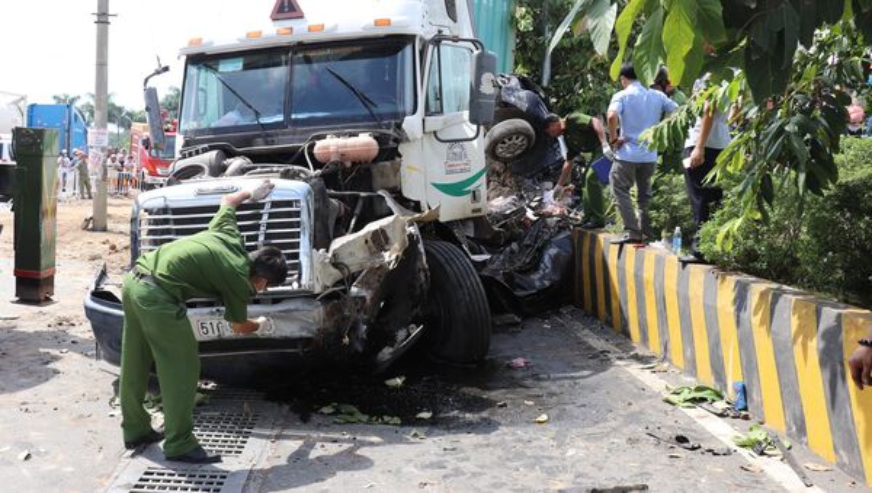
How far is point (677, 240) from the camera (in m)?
6.441
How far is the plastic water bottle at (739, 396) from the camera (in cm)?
503.5
